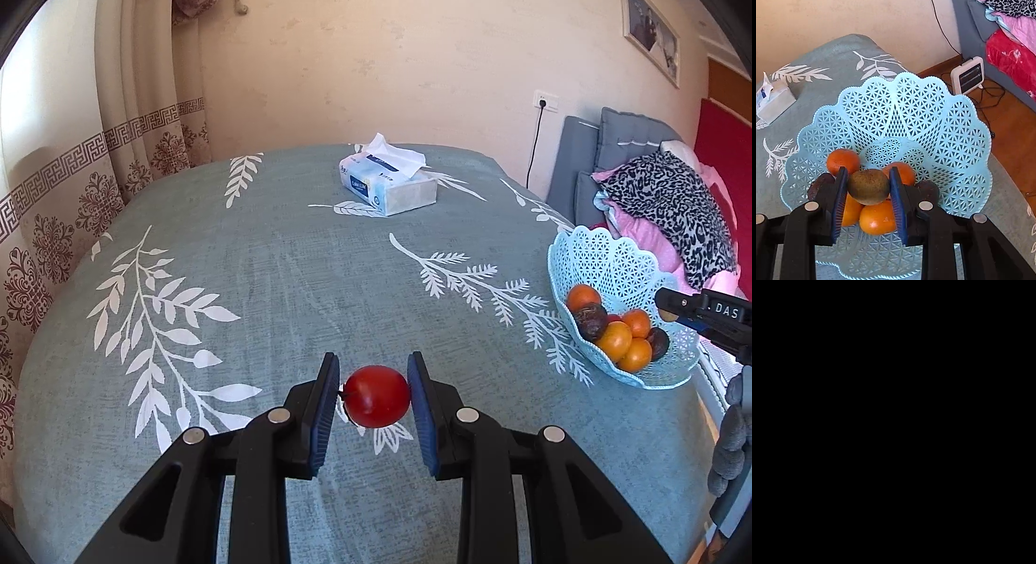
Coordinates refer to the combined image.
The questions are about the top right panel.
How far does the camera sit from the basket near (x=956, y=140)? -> Depth: 6.9in.
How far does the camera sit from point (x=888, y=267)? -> Depth: 4.4in.
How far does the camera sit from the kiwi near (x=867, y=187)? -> Depth: 4.2in.
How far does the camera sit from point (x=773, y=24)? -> Depth: 28.4in.
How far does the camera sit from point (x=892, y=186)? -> Depth: 4.2in.
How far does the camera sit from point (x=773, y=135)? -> Depth: 12.1in.
